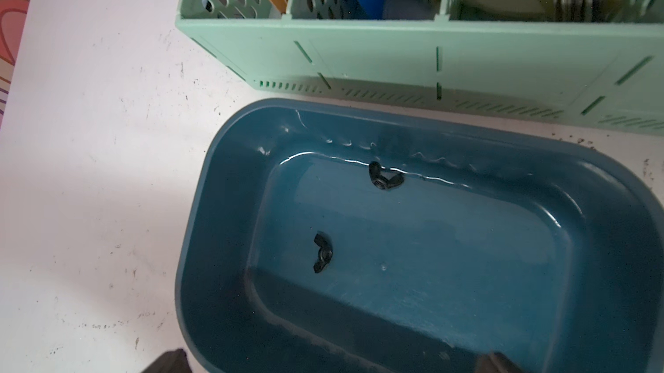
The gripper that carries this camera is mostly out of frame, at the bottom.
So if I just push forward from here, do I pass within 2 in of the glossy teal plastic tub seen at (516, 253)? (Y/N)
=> N
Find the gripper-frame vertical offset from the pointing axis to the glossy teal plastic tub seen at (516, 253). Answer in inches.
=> down 1.0
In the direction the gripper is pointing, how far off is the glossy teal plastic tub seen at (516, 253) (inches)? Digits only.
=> 3.7
